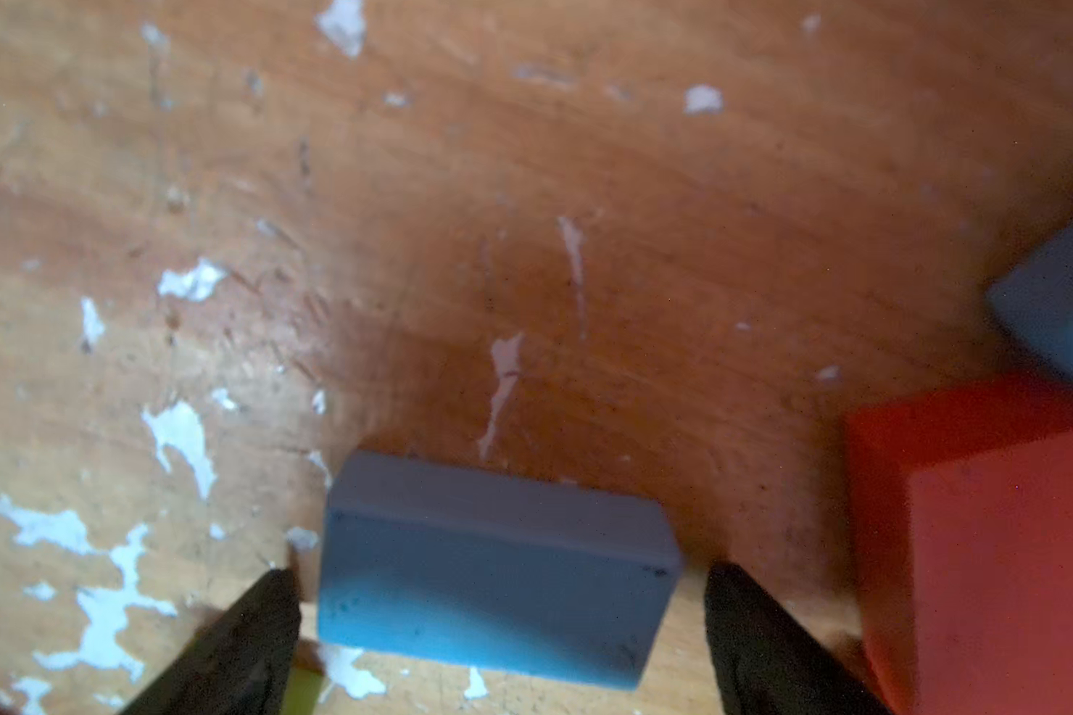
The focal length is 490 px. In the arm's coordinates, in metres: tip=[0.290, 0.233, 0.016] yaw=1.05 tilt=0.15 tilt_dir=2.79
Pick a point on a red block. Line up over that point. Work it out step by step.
Red block: pixel (976, 555)
Where the gripper would land: (508, 594)
Gap right in the image ~ 0.072 m
Gap up in the image ~ 0.023 m
Image right, in the arm's axes = (cos(yaw), sin(yaw)) = (cos(1.05), sin(1.05)) = (0.498, 0.867)
Image up, in the arm's axes = (-sin(yaw), cos(yaw)) = (-0.867, 0.498)
Move = gap right * image right + gap up * image up = 0.072 * (0.498, 0.867) + 0.023 * (-0.867, 0.498) = (0.016, 0.074) m
New position = tip + move = (0.290, 0.233) + (0.016, 0.074) = (0.306, 0.307) m
Distance to move = sqrt(0.016**2 + 0.074**2) = 0.076 m
Lined up before moving (within 0.02 m)? 0.076 >= 0.02, so no
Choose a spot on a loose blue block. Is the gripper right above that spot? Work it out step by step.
Loose blue block: pixel (493, 571)
Where the gripper would land: (508, 594)
Gap right in the image ~ -0.003 m
Gap up in the image ~ 0.017 m
Image right, in the arm's axes = (cos(yaw), sin(yaw)) = (cos(1.05), sin(1.05)) = (0.498, 0.867)
Image up, in the arm's axes = (-sin(yaw), cos(yaw)) = (-0.867, 0.498)
Move = gap right * image right + gap up * image up = -0.003 * (0.498, 0.867) + 0.017 * (-0.867, 0.498) = (-0.016, 0.006) m
New position = tip + move = (0.290, 0.233) + (-0.016, 0.006) = (0.274, 0.239) m
Distance to move = sqrt((-0.016)**2 + 0.006**2) = 0.017 m
Lined up (within 0.02 m)? 0.017 < 0.02, so yes
